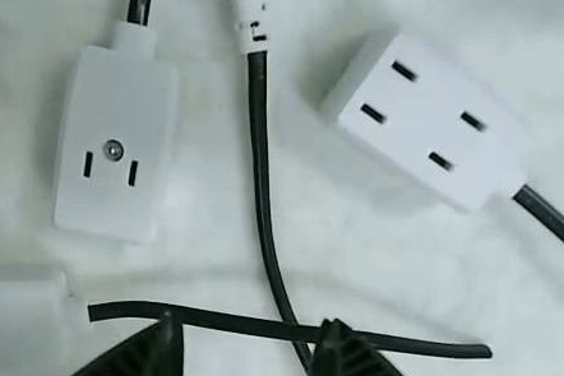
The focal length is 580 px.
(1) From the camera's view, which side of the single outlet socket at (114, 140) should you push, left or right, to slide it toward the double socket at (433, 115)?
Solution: left
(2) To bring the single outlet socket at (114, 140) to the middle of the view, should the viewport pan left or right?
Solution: left
